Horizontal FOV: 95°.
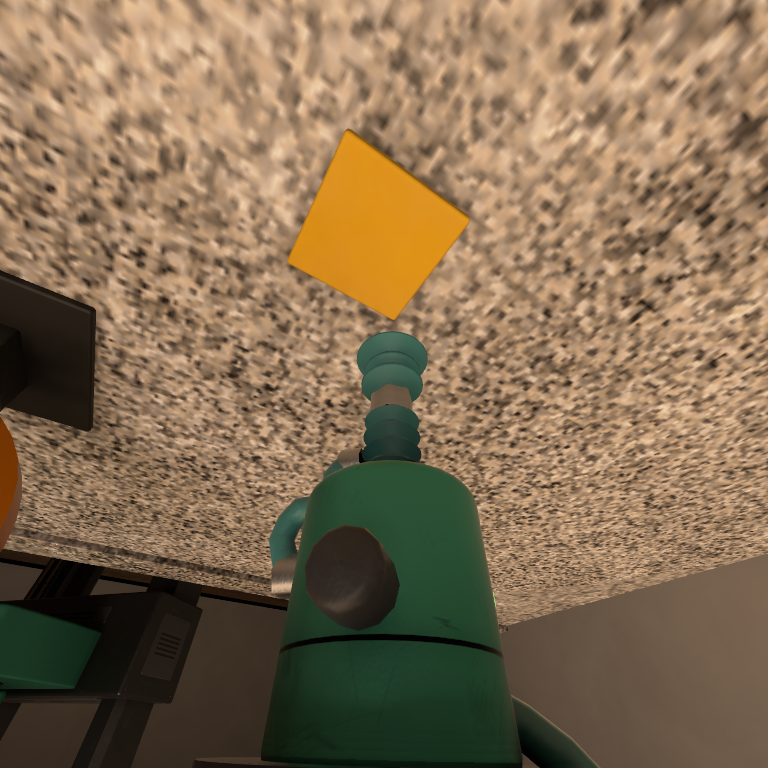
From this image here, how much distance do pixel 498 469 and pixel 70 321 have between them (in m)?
0.350

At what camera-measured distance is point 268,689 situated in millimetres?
3589

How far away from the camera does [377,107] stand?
0.491 feet

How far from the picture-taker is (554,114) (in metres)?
0.150

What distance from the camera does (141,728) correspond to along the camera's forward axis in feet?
2.261

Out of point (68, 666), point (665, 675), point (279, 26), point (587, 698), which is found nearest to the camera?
point (279, 26)

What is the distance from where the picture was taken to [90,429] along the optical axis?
302 mm

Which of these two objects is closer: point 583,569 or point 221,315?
point 221,315

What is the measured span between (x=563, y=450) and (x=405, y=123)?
0.280m

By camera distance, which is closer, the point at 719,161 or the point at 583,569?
the point at 719,161

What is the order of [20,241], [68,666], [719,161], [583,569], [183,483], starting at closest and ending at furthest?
1. [719,161]
2. [20,241]
3. [183,483]
4. [583,569]
5. [68,666]

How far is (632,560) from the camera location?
48.5 cm

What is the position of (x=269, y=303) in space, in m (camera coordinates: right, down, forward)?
(-0.070, -0.049, 0.217)

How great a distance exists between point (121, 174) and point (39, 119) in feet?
0.108

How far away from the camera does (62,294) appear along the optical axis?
215mm

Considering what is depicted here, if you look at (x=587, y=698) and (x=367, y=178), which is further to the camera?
(x=587, y=698)

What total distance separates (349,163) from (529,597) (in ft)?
2.299

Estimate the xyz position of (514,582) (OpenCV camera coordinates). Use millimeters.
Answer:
(206, 313, 557)

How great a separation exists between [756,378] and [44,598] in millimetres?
1284

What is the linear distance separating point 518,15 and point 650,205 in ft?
0.342

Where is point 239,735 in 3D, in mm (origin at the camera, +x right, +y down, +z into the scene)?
(-1344, 3268, 3282)

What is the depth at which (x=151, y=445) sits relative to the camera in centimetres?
32.2

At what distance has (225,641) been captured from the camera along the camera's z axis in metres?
3.648
